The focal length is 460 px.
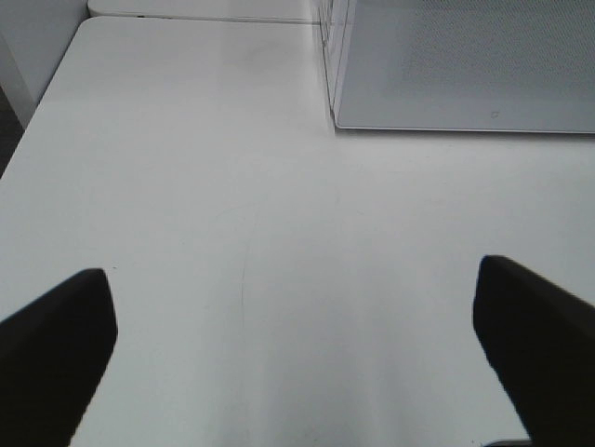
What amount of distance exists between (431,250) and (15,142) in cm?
49.1

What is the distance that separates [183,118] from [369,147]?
220mm

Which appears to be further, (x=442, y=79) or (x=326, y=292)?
(x=442, y=79)

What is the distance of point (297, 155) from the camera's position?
0.511 metres

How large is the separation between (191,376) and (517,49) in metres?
0.421

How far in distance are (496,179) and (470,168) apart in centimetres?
2.9

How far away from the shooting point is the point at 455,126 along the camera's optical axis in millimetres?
525

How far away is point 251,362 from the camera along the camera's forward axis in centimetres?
35.6

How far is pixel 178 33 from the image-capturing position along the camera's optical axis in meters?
0.663

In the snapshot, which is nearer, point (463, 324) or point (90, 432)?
point (90, 432)

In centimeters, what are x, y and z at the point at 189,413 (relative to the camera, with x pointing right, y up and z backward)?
(-7.6, -15.0, -33.1)

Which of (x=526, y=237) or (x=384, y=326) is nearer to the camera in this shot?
(x=384, y=326)

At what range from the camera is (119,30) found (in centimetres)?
66.2

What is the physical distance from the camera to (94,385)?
0.363 feet

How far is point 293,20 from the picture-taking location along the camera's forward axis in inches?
27.50

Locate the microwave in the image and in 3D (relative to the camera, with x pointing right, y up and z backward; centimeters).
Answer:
[465,65], at (17.1, 13.8, -46.7)

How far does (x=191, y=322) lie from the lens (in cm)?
37.6

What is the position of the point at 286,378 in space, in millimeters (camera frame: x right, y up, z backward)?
(-7, -133, -350)
